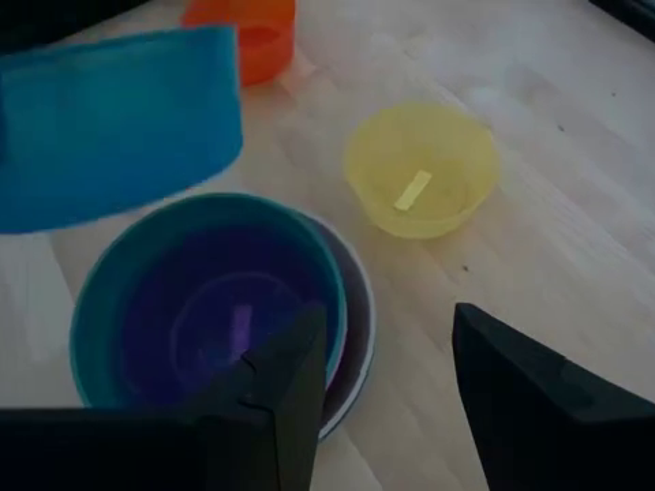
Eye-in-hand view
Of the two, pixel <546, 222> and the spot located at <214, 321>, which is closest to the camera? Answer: the spot located at <214, 321>
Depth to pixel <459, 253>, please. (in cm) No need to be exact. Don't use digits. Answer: thirty-six centimetres
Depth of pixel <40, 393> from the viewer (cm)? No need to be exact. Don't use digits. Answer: thirty-three centimetres
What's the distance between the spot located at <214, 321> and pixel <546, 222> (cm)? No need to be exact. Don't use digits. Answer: twenty-seven centimetres
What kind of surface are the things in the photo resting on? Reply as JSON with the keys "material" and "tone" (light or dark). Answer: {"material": "wood or wood-look", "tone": "light"}
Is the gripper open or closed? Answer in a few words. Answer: Open
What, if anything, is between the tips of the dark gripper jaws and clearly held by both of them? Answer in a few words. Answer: Nothing is clearly held
